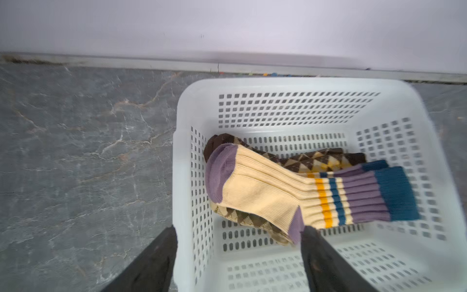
### A cursor meant for the tan argyle sock located at x=243, y=217 was placed on the dark brown-yellow argyle sock located at x=316, y=162 by mistake. Which direction, as seen in this photo, corrects it: left or right?
Left.

### If a robot that mixes up left and right were told to grab the one on the right in this view, which of the dark brown-yellow argyle sock located at x=316, y=162 or the tan argyle sock located at x=243, y=217 would it grab?
The tan argyle sock.

